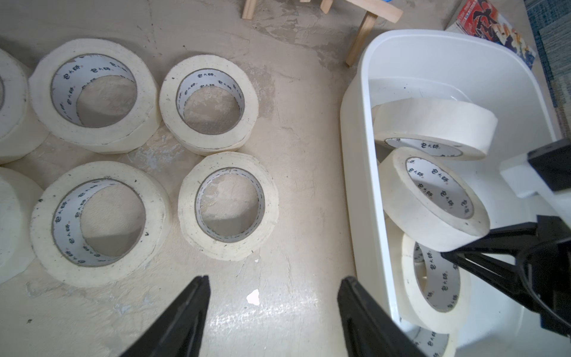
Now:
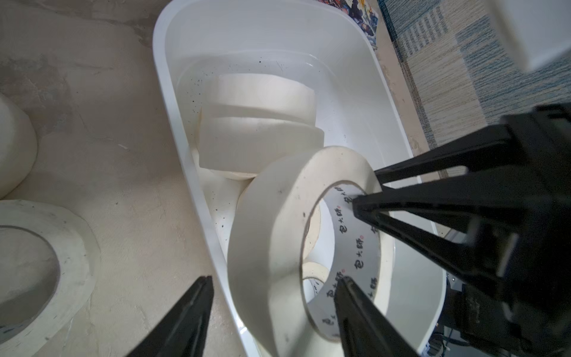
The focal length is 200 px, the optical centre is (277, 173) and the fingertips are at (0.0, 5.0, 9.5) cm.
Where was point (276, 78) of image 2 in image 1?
[470, 105]
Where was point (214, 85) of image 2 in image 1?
[407, 104]
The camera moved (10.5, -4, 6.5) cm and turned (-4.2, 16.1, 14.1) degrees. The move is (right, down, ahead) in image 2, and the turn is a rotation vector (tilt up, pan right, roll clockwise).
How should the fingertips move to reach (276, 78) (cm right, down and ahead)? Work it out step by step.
In image 1: (470, 105)
Lens distortion: small
Corrected for the turn = (470, 105) rotated by (4.2, -16.1, -14.1) degrees = (368, 70)
Disparity in x = 368 - 276 = 92 px
Pixels from centre = 368 - 277 = 91 px
Depth = (focal length * move right - pixels from centre * move ahead) / disparity = (200 * 10.5 - 91 * 6.5) / 92 = (2100 - 591.5) / 92 = 1508.5 / 92 = 16.4 cm
Right of the camera: about -0.1 cm
Down from the camera: about -7.3 cm
From the fingertips = (right, down, depth) - fingertips = (-0.1, -7.3, 16.4) - (0.0, 5.0, 9.5) = (-0.1, -12.3, 6.9) cm
Between the fingers? no
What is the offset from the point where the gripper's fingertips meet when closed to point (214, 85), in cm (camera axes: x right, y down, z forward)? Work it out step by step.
In image 1: (407, 104)
Lens distortion: small
Corrected for the turn = (407, 104) rotated by (4.2, -16.1, -14.1) degrees = (321, 75)
Disparity in x = 321 - 214 = 107 px
Pixels from centre = 321 - 277 = 44 px
Depth = (focal length * move right - pixels from centre * move ahead) / disparity = (200 * 10.5 - 44 * 6.5) / 107 = (2100 - 286) / 107 = 1814 / 107 = 17.0 cm
Right of the camera: about -5.3 cm
Down from the camera: about -7.0 cm
From the fingertips = (right, down, depth) - fingertips = (-5.3, -7.0, 17.0) - (0.0, 5.0, 9.5) = (-5.3, -12.0, 7.5) cm
Between the fingers? no
